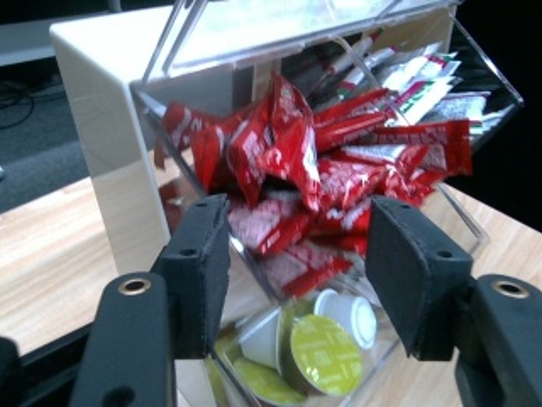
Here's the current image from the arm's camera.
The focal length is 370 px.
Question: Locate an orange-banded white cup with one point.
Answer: No orange-banded white cup in view.

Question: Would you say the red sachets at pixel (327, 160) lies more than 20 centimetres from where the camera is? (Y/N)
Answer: N.

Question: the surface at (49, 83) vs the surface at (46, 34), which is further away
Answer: The surface at (49, 83).

